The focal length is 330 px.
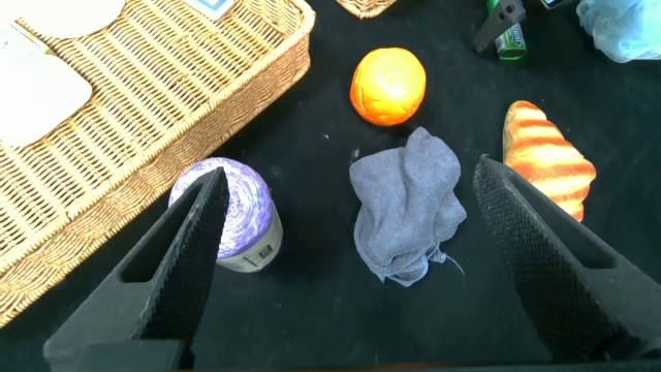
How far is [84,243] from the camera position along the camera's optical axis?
10.75 inches

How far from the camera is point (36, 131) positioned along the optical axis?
308 mm

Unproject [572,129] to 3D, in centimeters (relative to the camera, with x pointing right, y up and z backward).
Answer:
(28.0, 6.2, -37.1)

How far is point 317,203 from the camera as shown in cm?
31.7

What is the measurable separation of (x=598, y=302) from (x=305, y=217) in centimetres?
25.6

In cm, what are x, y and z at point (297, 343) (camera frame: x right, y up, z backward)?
(-2.2, -13.2, -27.7)

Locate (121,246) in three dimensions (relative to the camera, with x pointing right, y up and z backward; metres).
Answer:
(-0.179, -0.055, -0.293)

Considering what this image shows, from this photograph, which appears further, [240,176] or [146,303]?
[240,176]

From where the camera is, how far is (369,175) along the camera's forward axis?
28.6 centimetres

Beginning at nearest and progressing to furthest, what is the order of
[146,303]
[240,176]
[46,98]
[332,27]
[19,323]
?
1. [146,303]
2. [240,176]
3. [19,323]
4. [46,98]
5. [332,27]

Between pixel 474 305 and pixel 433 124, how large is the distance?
18.3cm

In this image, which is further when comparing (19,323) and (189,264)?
(19,323)

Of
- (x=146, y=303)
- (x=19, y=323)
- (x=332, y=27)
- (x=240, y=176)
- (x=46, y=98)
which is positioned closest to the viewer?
(x=146, y=303)

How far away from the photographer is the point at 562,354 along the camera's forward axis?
7.8cm

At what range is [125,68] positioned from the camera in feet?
1.120

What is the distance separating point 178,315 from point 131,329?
0.017m

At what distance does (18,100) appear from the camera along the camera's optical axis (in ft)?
1.023

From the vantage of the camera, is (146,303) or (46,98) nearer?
(146,303)

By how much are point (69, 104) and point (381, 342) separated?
0.364 m

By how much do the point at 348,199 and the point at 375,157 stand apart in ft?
0.169

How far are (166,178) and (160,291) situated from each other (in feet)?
0.822

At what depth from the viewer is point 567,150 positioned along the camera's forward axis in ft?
1.005

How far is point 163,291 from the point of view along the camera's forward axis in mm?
72
